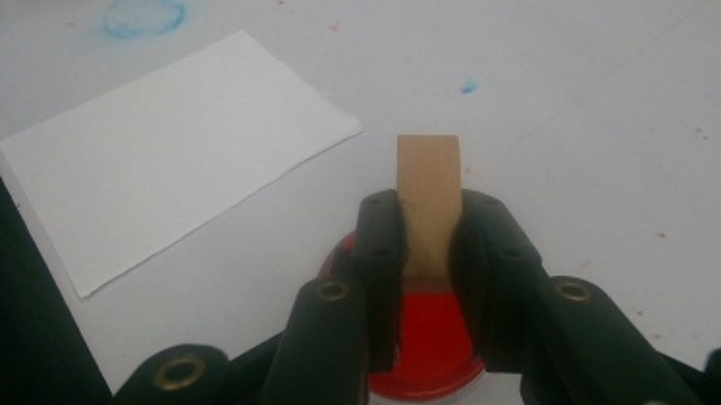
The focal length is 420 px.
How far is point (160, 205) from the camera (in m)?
0.198
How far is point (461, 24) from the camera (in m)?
0.277
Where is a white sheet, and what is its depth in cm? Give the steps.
Pixel: (168, 135)
Edges: (33, 224), (289, 70)
Size in pixels = sqrt((289 - 33)^2 + (224 - 70)^2) = 299 px
Real size ≈ 14.8 cm
Distance = focal length * real size / size in pixels = 420 * 14.8 / 299 = 20.8 cm
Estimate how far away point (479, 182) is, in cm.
21.7
